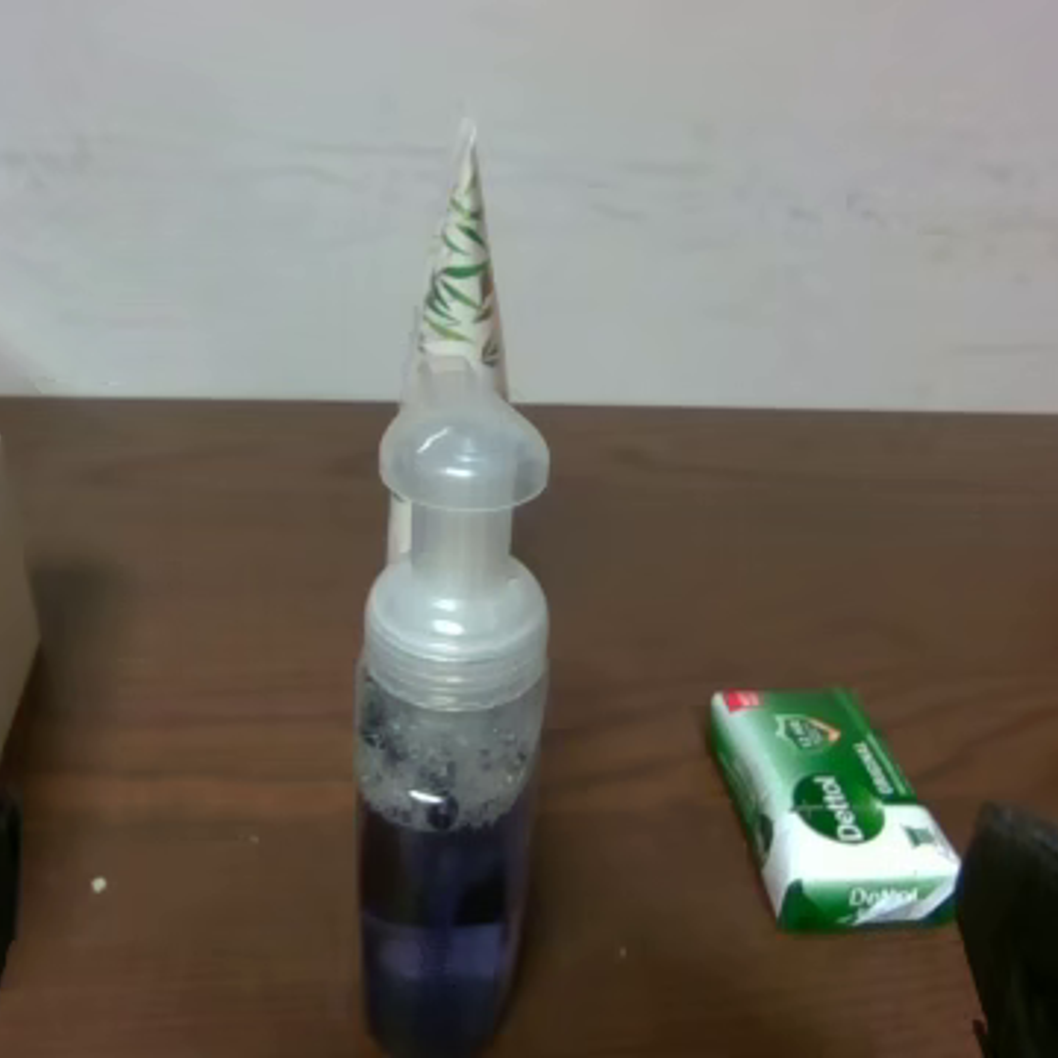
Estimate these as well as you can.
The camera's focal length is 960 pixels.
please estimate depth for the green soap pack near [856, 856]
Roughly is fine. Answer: 28 centimeters
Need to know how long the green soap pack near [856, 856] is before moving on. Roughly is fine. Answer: 8 centimeters
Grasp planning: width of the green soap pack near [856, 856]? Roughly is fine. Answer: 5 centimeters
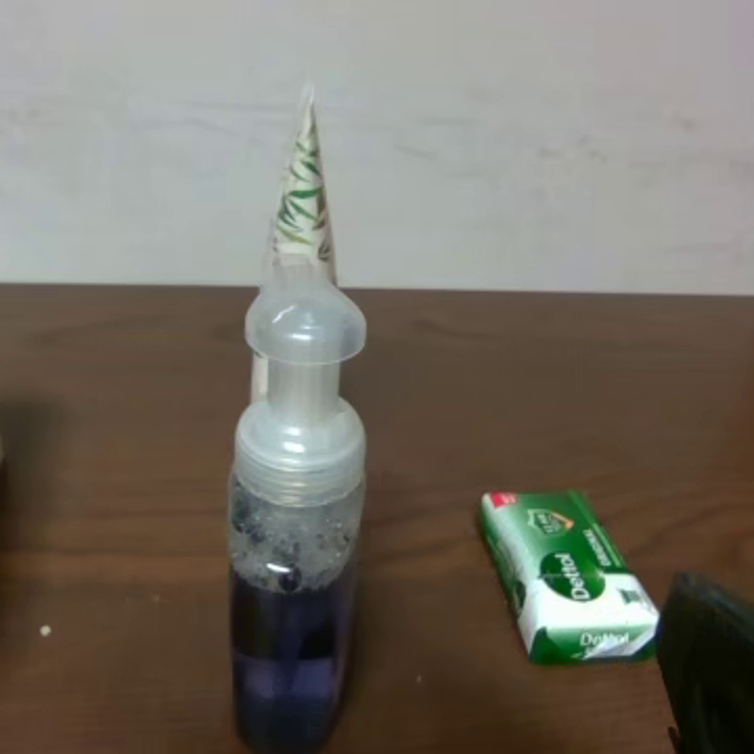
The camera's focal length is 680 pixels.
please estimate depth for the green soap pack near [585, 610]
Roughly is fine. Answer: 28 centimeters
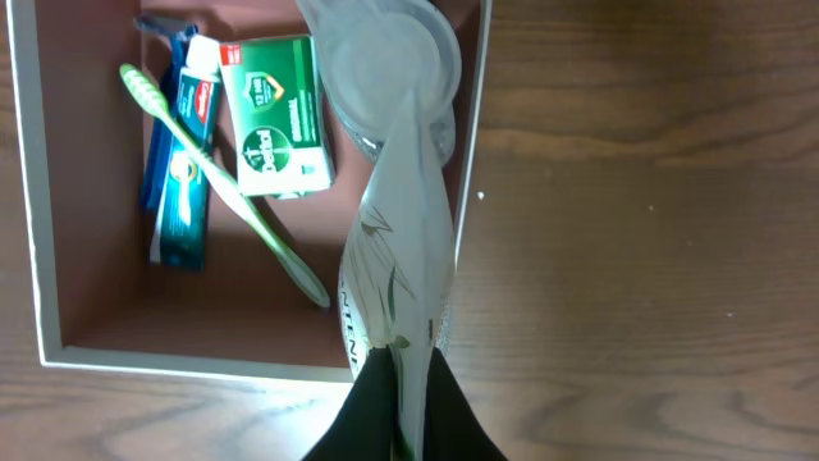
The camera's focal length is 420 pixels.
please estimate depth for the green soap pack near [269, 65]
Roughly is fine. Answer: 23 centimeters
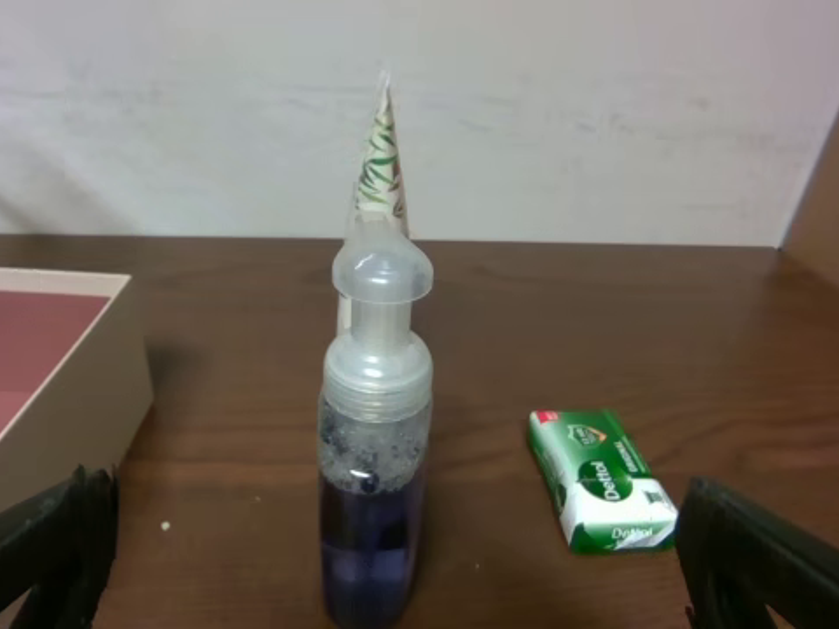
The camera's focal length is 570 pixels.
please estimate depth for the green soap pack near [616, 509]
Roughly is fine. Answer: 28 centimeters
